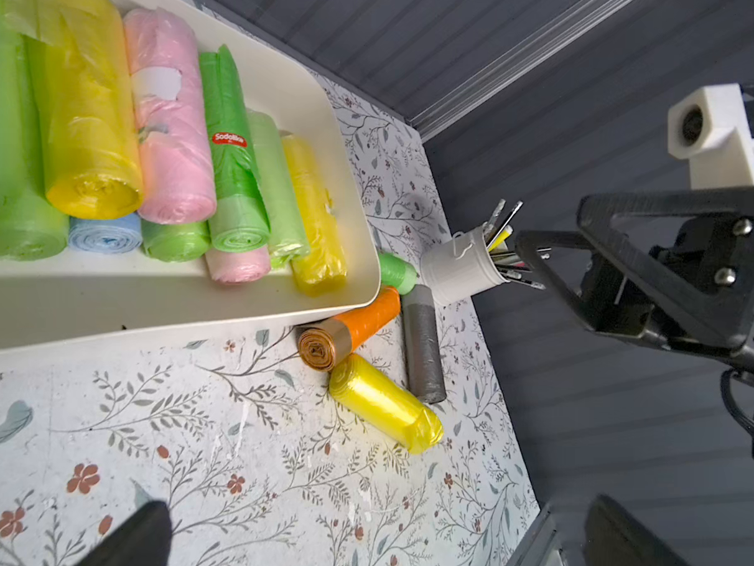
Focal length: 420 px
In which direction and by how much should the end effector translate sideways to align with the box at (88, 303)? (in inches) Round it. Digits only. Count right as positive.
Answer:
-8
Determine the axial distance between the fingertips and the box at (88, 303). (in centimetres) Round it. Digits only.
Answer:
18
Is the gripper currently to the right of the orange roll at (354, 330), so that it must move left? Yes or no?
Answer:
Yes.
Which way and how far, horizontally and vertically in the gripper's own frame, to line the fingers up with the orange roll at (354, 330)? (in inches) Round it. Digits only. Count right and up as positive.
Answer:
-1, -6
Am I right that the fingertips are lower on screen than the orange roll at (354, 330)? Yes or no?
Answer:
Yes.
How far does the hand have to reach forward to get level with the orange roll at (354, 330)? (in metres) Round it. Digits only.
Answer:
0.30
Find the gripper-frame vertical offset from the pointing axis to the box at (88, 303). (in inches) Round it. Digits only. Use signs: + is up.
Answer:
-2
